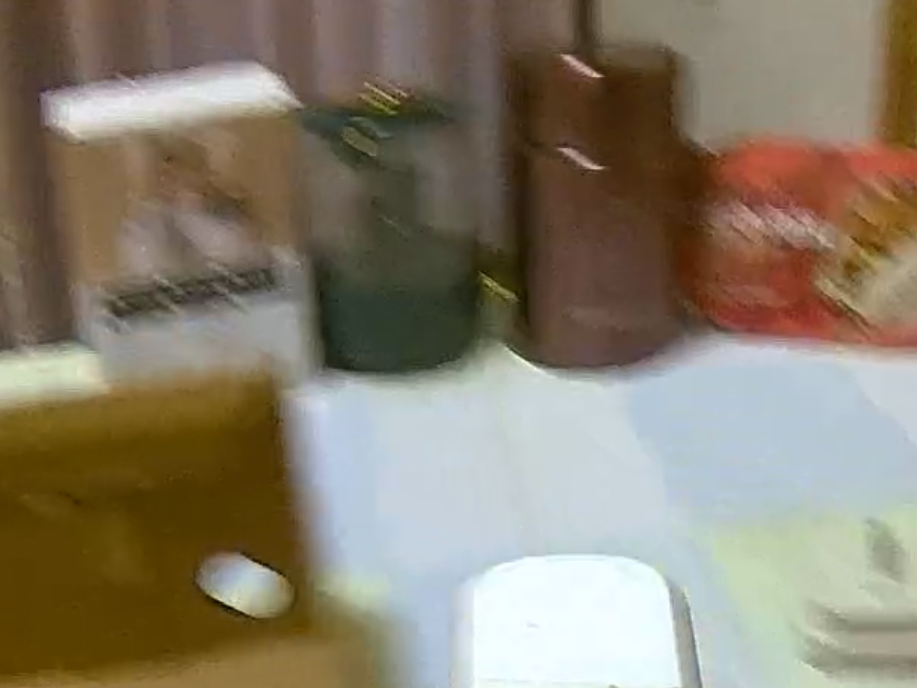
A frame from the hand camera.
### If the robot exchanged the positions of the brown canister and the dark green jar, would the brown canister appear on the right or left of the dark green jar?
left

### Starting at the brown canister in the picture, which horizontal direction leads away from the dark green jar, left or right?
right

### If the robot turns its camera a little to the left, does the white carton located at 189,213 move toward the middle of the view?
yes

